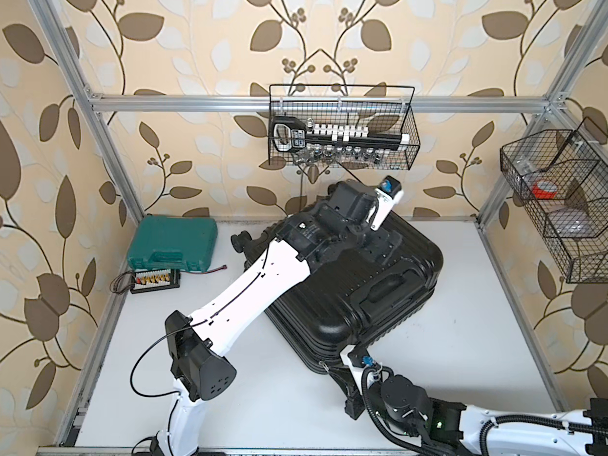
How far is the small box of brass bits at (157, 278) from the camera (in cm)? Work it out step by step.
True size ≈ 13.8 cm
Endpoints: (133, 282), (181, 274)
Size in pixels = √((181 − 133)² + (282 − 274)²) = 49 px
Focal length ≈ 360 px
Depth = focal length × true size ÷ size in pixels = 360 × 13.8 ÷ 49 = 101.4 cm
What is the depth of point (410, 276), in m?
0.836
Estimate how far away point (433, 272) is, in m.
0.851
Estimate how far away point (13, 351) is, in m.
0.718
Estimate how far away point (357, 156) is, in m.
0.915
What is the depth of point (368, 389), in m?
0.699
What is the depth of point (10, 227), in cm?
71.4
